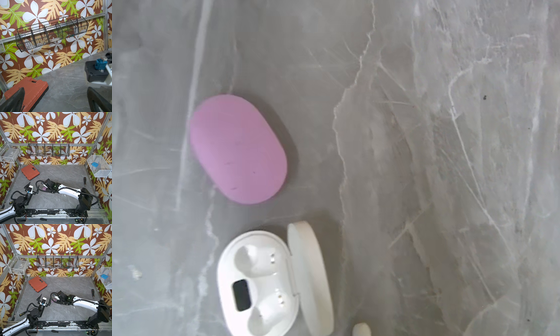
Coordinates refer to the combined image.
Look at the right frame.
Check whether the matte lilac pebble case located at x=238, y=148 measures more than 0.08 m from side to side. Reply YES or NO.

NO.

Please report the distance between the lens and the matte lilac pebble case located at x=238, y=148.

About 0.18 m.

